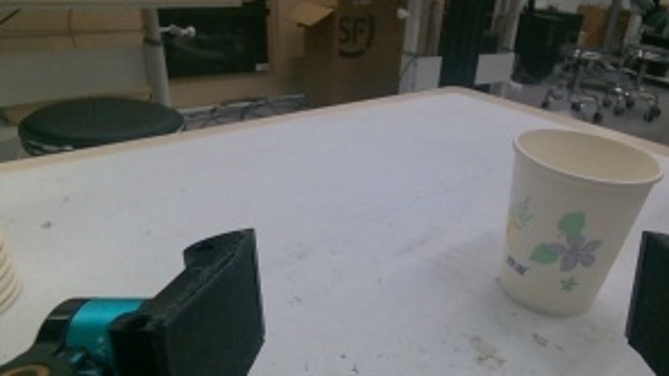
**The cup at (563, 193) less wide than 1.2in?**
no

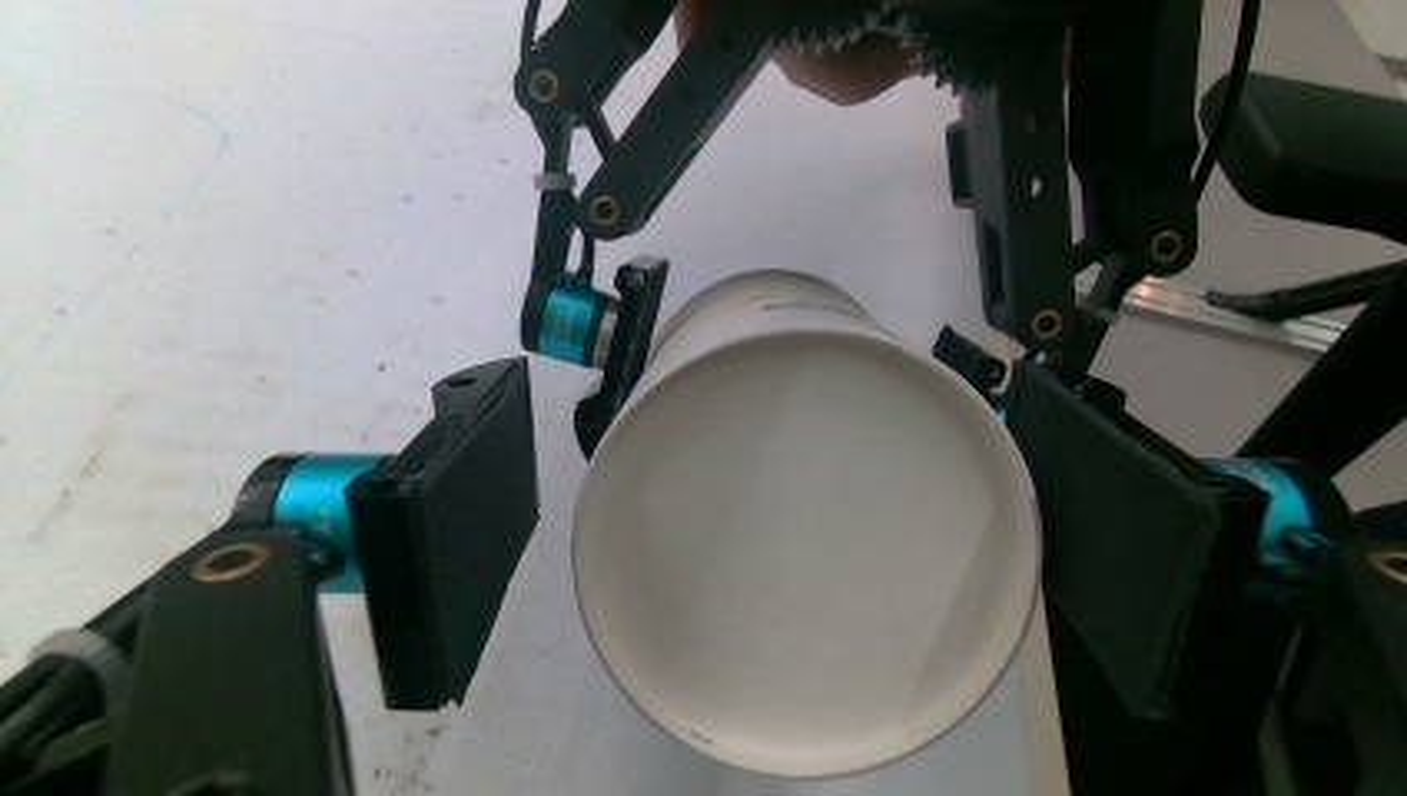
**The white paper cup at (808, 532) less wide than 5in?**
yes

